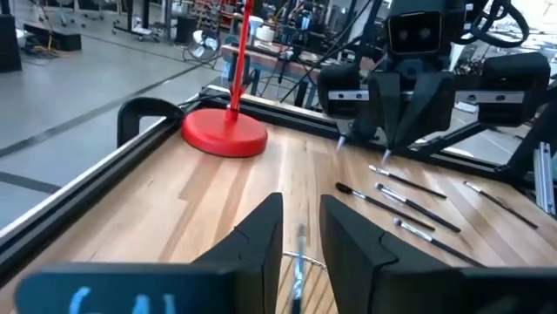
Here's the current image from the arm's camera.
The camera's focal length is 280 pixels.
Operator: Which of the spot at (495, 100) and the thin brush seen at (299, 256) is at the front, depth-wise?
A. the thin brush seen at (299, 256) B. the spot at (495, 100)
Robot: B
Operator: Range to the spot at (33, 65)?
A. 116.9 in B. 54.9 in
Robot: A
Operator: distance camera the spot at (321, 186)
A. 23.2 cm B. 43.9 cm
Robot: B
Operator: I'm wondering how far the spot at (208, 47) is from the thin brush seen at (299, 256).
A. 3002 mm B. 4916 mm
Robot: B
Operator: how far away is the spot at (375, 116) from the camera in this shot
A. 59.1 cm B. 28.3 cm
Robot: B
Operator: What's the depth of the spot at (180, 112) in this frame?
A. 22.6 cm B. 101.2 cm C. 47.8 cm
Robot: C
